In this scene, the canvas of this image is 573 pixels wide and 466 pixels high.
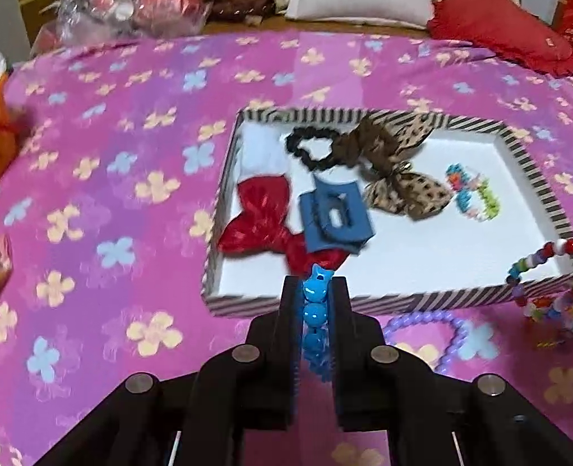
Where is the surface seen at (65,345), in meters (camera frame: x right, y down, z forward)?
(-0.185, 0.097, 0.233)

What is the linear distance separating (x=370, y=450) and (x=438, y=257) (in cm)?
17.1

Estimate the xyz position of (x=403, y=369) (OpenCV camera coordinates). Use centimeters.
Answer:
(2.7, 3.4, 7.5)

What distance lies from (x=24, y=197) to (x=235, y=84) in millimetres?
335

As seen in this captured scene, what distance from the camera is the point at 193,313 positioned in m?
0.26

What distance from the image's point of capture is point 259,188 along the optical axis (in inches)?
11.32

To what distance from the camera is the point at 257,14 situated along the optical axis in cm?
73.7

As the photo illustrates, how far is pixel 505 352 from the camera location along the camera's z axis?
0.730 feet

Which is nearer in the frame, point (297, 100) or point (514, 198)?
point (514, 198)

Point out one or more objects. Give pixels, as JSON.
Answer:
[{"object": "multicolour bead bracelet", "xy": [550, 288]}]

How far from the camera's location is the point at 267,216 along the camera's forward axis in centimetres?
28.2

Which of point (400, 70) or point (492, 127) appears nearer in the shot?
point (492, 127)

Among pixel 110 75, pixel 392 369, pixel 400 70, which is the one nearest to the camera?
pixel 392 369

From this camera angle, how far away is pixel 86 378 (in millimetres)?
219

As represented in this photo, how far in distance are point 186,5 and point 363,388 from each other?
0.88 metres

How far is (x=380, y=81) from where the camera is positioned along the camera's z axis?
452 millimetres

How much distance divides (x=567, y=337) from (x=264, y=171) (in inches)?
12.36

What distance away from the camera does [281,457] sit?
0.627ft
